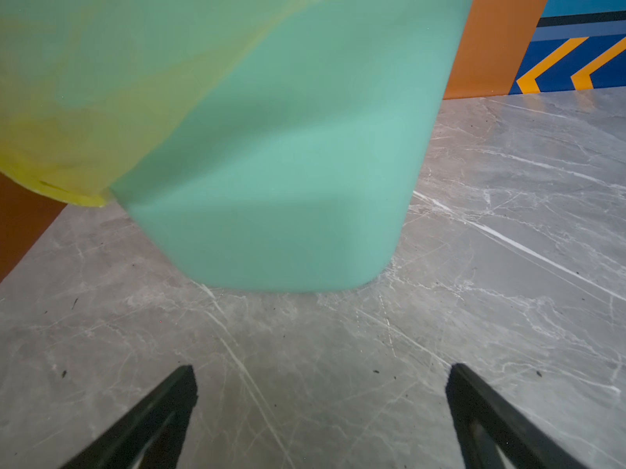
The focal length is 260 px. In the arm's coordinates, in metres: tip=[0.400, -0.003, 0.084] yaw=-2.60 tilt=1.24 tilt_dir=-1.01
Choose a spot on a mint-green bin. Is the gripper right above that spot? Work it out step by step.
Mint-green bin: pixel (281, 182)
Going straight down, the gripper lands at: (326, 424)
Error right in the picture ≈ -0.015 m
Error up in the picture ≈ 0.063 m
Picture right, in the arm's axes = (cos(yaw), sin(yaw)) = (cos(-2.60), sin(-2.60)) = (-0.857, -0.516)
Picture up, in the arm's axes = (-sin(yaw), cos(yaw)) = (0.516, -0.857)
Move = error right × picture right + error up × picture up = -0.015 × (-0.857, -0.516) + 0.063 × (0.516, -0.857) = (0.045, -0.046) m
Goal = tip + move = (0.400, -0.003) + (0.045, -0.046) = (0.445, -0.049) m
Length of the move = √(0.045² + (-0.046)²) = 0.064 m
Lined up (within 0.02 m)? 0.064 ≥ 0.02, so no
